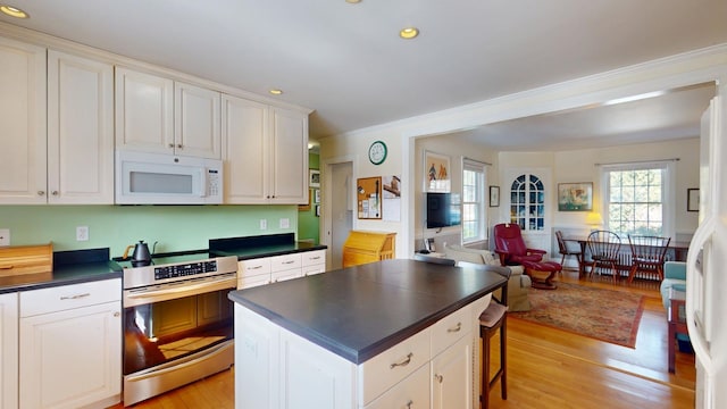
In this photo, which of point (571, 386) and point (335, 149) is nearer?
point (571, 386)

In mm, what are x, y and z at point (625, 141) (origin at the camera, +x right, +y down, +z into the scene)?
(4662, -1123, 5500)

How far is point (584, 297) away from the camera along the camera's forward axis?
454cm

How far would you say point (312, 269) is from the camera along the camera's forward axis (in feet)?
10.7

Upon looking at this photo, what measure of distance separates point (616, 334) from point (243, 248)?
4.00 meters

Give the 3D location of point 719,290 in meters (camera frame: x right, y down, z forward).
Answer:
(1.09, 0.26, 0.95)

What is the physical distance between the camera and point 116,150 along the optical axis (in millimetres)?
2281

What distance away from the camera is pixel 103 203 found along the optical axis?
223 cm

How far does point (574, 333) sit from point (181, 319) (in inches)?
148

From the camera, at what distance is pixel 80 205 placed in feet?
7.45

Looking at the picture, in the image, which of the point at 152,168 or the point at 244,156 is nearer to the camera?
the point at 152,168

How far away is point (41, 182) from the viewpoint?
2020mm

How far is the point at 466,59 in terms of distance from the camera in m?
2.30

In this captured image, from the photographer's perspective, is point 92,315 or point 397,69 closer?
point 92,315

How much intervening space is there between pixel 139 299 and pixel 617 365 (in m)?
3.79

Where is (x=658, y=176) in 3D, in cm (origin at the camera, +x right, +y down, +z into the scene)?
(535, -50, 560)

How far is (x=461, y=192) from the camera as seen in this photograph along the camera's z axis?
5445 mm

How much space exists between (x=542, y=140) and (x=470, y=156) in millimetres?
1179

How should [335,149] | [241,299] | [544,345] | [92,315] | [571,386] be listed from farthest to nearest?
[335,149] > [544,345] > [571,386] > [92,315] > [241,299]

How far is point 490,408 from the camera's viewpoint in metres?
2.08

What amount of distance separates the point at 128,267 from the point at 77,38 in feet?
5.06

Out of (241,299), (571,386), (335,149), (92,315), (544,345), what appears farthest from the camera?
(335,149)

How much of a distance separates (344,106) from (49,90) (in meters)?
2.33
